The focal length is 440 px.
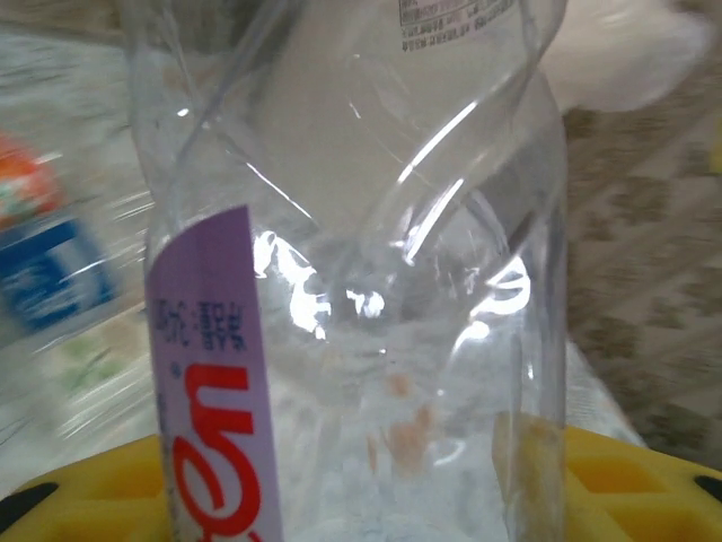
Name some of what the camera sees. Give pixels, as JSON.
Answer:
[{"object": "crushed clear bottle", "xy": [372, 260]}]

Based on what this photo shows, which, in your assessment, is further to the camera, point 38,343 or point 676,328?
point 676,328

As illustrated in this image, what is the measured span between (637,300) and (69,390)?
632 millimetres

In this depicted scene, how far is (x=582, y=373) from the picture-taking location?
56.3 centimetres

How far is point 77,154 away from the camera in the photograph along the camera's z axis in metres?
0.333

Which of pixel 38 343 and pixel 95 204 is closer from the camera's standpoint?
pixel 38 343

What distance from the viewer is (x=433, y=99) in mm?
199

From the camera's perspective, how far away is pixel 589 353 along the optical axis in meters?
0.645

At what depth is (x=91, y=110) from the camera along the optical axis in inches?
14.23

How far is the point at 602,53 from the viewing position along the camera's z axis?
290 mm

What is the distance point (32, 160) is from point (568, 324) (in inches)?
25.89

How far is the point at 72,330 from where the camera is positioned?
22.0cm

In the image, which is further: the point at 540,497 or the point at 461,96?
the point at 461,96

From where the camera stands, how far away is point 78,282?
232mm

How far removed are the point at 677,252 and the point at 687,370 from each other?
0.157 m

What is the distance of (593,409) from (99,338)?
538 millimetres

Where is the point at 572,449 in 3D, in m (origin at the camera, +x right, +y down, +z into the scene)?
(0.034, 0.029, 0.072)

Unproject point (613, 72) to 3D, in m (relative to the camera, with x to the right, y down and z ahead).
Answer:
(0.174, -0.139, 0.304)
